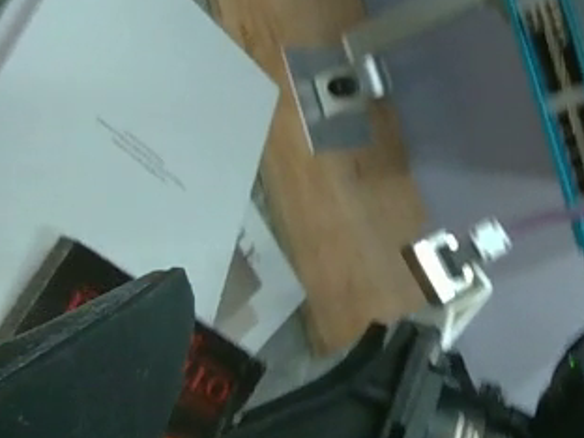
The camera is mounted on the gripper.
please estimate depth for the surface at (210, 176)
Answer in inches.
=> Approx. 20.8 inches.
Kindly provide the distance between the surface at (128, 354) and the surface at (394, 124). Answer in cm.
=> Approx. 74.5 centimetres.
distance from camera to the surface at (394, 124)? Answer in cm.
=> Approx. 85.3 centimetres.
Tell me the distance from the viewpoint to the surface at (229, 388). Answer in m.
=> Approx. 0.446 metres.
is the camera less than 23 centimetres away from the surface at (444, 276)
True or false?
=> False.
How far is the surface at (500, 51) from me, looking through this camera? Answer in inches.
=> Approx. 33.1 inches.
